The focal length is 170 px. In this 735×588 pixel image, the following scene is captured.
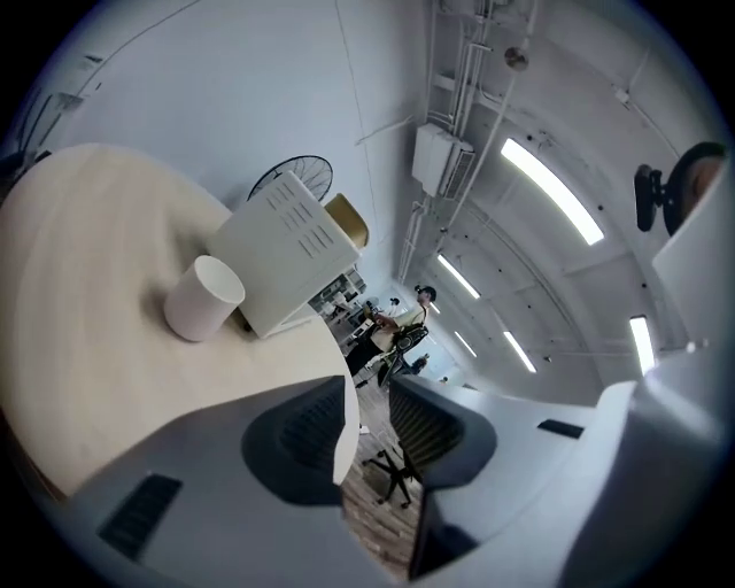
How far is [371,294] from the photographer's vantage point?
559.6 centimetres

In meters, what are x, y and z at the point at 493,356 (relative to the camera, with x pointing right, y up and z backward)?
(4.163, -2.171, -4.937)

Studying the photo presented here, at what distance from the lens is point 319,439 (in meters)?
0.073

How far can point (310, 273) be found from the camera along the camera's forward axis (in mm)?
300

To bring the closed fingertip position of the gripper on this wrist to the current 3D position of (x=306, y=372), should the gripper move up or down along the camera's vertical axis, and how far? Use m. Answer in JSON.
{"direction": "down", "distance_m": 0.140}

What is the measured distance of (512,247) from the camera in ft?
7.431

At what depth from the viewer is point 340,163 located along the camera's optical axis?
1.726 meters

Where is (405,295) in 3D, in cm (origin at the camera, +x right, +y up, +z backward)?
(117.9, -10.4, -559.9)

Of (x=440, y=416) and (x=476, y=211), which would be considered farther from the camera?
(x=476, y=211)

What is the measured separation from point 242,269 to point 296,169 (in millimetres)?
1094

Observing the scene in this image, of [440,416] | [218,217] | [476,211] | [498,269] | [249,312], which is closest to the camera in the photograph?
[440,416]

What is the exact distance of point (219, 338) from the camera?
0.217m

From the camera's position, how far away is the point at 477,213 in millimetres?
2521

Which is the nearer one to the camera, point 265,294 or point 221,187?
point 265,294

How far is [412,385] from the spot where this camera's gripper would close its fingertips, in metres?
0.029

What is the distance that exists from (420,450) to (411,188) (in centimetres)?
378.9

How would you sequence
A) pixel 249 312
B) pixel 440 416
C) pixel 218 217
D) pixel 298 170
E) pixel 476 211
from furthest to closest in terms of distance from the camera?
pixel 476 211 > pixel 298 170 > pixel 218 217 > pixel 249 312 > pixel 440 416

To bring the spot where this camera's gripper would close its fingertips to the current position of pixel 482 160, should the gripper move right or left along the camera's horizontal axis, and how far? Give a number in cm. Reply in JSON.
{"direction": "right", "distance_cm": 129.1}

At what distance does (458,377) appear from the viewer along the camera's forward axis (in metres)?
4.925

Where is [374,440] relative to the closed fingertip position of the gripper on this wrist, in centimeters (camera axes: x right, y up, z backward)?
(5.3, -178.3, -165.0)

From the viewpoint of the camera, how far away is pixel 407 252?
4693 millimetres

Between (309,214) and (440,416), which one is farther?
(309,214)

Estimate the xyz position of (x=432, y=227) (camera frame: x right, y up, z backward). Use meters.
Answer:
(1.520, 1.580, -3.946)

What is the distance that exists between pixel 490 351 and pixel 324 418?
6600 mm

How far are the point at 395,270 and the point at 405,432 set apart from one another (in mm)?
5895

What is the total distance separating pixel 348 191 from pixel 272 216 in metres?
2.278

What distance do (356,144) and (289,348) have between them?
7.246 ft
